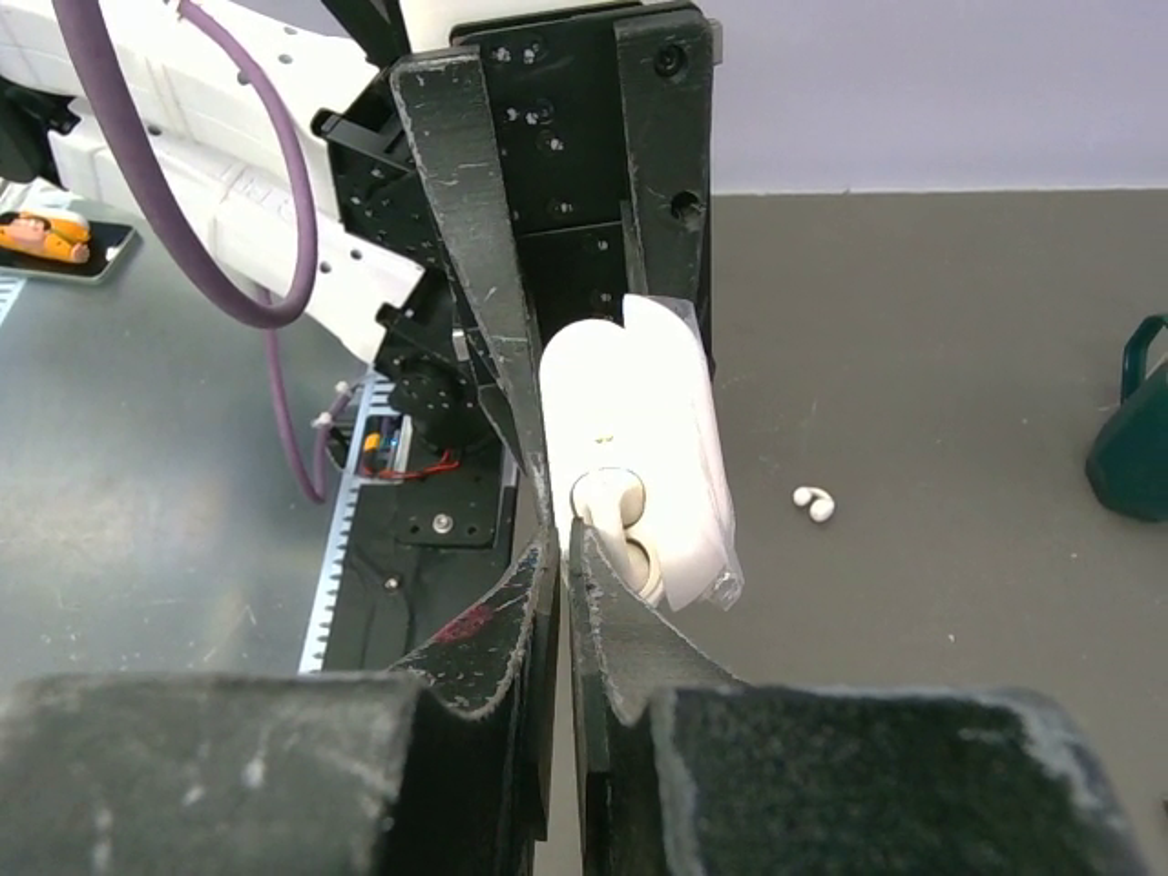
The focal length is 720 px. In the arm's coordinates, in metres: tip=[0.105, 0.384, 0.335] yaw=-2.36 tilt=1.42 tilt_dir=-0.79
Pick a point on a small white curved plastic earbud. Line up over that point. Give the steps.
Small white curved plastic earbud: at (805, 497)
Spot straight below the gripper: (585, 760)
Offset right in the picture ≈ 0.154 m
Offset up in the picture ≈ 0.165 m
Picture right, in the arm's axes = (cos(yaw), sin(yaw)) = (cos(-2.36), sin(-2.36)) = (-0.710, -0.704)
Picture up, in the arm's axes = (-sin(yaw), cos(yaw)) = (0.704, -0.710)
Move = offset right × picture right + offset up × picture up = 0.154 × (-0.710, -0.704) + 0.165 × (0.704, -0.710) = (0.007, -0.226) m
Target = tip + move = (0.105, 0.384) + (0.007, -0.226) = (0.112, 0.158) m
Distance to move = √(0.007² + (-0.226)²) = 0.226 m
Lined up before moving (within 0.02 m)? 0.226 ≥ 0.02, so no
